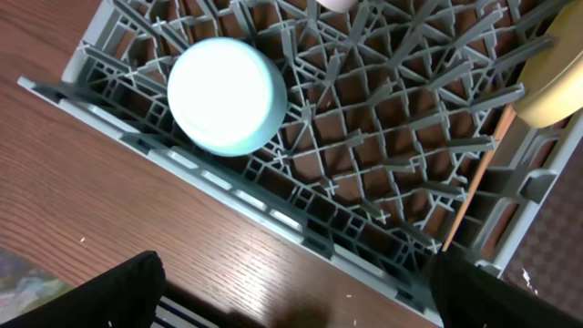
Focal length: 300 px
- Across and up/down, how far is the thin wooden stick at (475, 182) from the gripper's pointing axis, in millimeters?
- right 205 mm / down 92 mm
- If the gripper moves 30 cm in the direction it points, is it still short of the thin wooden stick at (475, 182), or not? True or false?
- false
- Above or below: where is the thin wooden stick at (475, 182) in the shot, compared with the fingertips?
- above
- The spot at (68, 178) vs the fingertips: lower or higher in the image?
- higher
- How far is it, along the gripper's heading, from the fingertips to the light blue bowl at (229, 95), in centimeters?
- 20 cm
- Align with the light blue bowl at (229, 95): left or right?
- left
